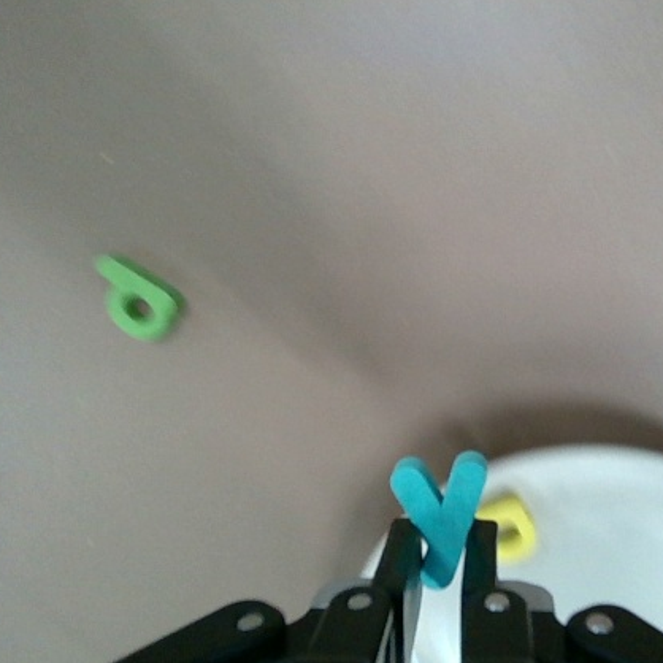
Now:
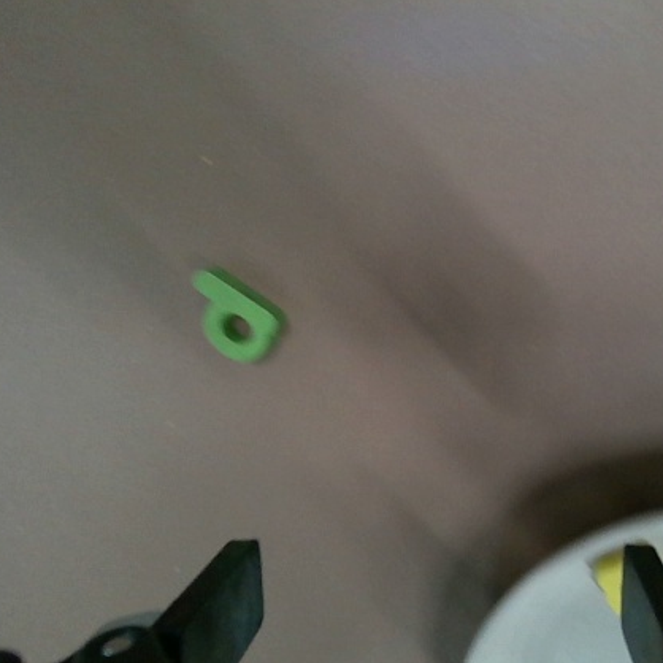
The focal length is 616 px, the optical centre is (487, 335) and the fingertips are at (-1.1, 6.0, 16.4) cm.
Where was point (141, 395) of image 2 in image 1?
[51, 375]
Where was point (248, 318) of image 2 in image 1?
[148, 299]
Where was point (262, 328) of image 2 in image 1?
[162, 309]
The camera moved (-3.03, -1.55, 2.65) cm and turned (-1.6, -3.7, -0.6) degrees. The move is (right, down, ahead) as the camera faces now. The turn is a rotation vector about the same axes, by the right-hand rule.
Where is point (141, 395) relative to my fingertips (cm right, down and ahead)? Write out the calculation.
Same point in image 1: (51, 375)
Lens distortion: small
With the camera's turn undone = (51, 375) rotated by (1.6, 3.7, 0.6) degrees = (108, 352)
Disparity in y = 352 − 395 = -43 px
Pixels from centre = 352 − 335 = 17 px
Depth = (focal length × move down − pixels from centre × move ahead) / disparity = (616 × (-1.55) − 17 × 2.65) / (-43) = (-954.8 − 45.05) / (-43) = -999.85 / (-43) = 23.3 cm
Right of the camera = (x − centre x) × depth / focal length = (141 − 487) × 23.3 / 616 = -13.1 cm
Down from the camera = (y − centre y) × depth / focal length = (395 − 335) × 23.3 / 616 = 2.3 cm
Offset = (right, down, depth) − fingertips = (-13.1, 2.3, 23.3) − (-1.1, 6.0, 16.4) = (-12.0, -3.7, 6.9) cm
If I closed now, would that point be between the fingertips? no
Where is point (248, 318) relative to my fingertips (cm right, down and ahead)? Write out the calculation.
Same point in image 1: (148, 299)
Lens distortion: small
With the camera's turn undone = (148, 299) rotated by (1.6, 3.7, 0.6) degrees = (198, 280)
Disparity in x = 198 − 248 = -50 px
Pixels from centre = 198 − 487 = -289 px
Depth = (focal length × move right − pixels from centre × move ahead) / disparity = (616 × (-3.03) − (-289) × 2.65) / (-50) = (-1866.48 − (-765.85)) / (-50) = -1100.63 / (-50) = 22.0 cm
Right of the camera = (x − centre x) × depth / focal length = (248 − 487) × 22.0 / 616 = -8.5 cm
Down from the camera = (y − centre y) × depth / focal length = (318 − 335) × 22.0 / 616 = -0.6 cm
Offset = (right, down, depth) − fingertips = (-8.5, -0.6, 22.0) − (-1.1, 6.0, 16.4) = (-7.4, -6.6, 5.6) cm
If I closed now, would that point be between the fingertips? no
